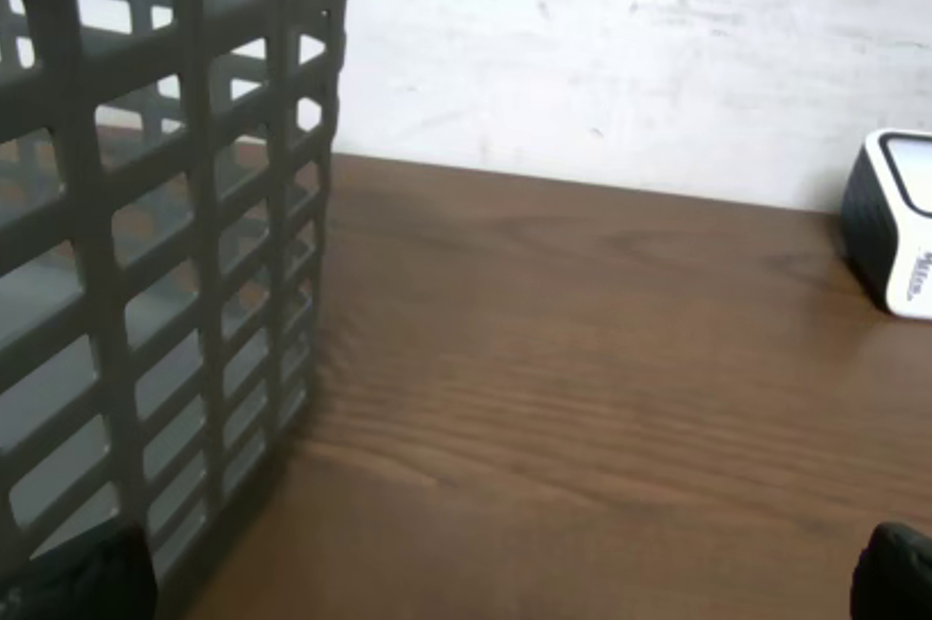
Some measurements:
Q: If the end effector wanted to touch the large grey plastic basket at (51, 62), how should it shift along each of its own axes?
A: left: 73mm, up: 54mm and forward: 56mm
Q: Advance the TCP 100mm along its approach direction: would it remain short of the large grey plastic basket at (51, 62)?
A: no
